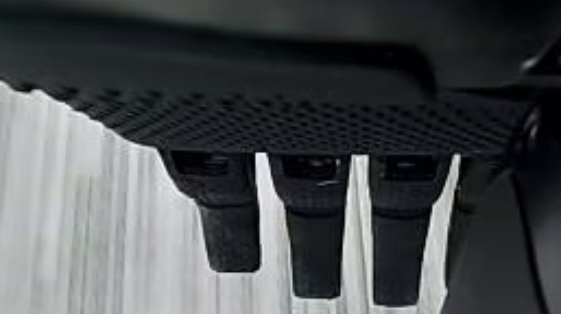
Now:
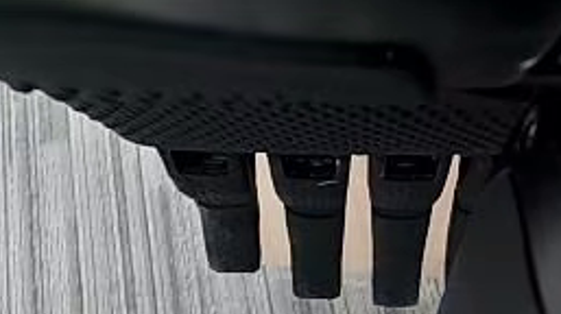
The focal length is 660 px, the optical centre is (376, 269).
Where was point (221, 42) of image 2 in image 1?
on the gripper
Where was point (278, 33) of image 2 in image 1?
on the gripper
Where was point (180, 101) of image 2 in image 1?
on the gripper
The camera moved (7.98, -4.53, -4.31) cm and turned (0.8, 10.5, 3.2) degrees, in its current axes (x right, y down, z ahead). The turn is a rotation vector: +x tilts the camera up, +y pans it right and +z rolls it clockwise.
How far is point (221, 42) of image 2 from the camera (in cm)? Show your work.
In image 1: it moves with the camera, so can't triangulate
Depth by eye ≈ 6.1 cm
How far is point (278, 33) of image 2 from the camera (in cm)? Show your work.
In image 1: it moves with the camera, so can't triangulate
Depth by eye ≈ 5.9 cm
